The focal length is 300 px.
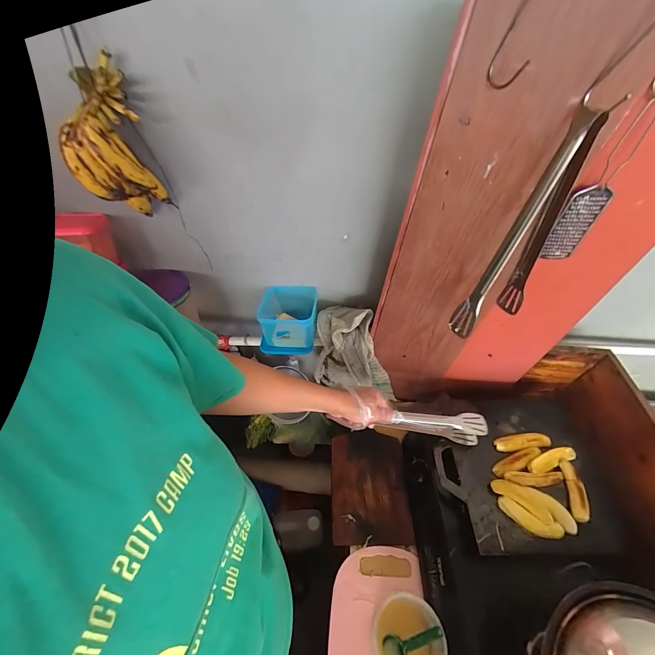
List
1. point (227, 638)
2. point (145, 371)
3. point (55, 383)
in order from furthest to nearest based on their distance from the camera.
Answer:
1. point (227, 638)
2. point (145, 371)
3. point (55, 383)

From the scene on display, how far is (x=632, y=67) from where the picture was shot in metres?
0.304

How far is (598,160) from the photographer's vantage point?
0.376 metres

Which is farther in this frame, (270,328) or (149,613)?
(270,328)

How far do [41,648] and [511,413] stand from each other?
0.771m

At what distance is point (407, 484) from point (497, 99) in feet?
2.305

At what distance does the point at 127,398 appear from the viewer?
0.216 metres

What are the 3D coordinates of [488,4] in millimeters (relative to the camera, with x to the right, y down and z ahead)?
(146, -293, 276)

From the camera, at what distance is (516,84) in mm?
313

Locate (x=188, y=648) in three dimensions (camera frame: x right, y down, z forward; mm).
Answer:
(-95, 220, 209)

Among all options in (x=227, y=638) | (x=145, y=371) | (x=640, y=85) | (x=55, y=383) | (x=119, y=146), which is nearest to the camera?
(x=55, y=383)

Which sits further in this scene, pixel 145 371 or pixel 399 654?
pixel 399 654

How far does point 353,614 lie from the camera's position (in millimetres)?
580

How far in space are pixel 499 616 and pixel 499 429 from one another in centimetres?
32.6

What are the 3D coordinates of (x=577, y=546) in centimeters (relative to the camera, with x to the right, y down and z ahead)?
(43.0, 37.7, 52.6)

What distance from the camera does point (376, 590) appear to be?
0.598m

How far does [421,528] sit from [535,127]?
0.703m

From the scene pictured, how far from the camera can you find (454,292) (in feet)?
1.836

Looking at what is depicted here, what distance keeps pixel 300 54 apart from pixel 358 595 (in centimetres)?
85.7

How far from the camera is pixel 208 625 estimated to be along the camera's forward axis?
0.256 metres

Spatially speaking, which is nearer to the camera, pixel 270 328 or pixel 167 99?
pixel 167 99

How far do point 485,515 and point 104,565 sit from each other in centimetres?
60.4

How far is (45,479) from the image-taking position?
0.161 meters
